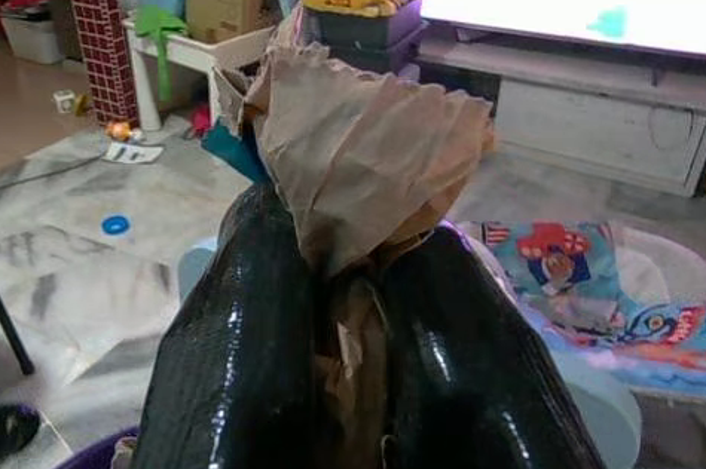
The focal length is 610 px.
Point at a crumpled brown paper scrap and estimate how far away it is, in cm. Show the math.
Pixel: (364, 152)
Opposite edges: (270, 178), (463, 93)
Apparent span = sqrt((463 - 270)^2 + (178 - 93)^2) = 211 px
Actual span ≈ 2.5 cm
Distance = focal length * actual span / apparent span = 610 * 2.5 / 211 = 7.2 cm
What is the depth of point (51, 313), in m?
1.356
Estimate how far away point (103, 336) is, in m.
1.287
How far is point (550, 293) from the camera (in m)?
1.151
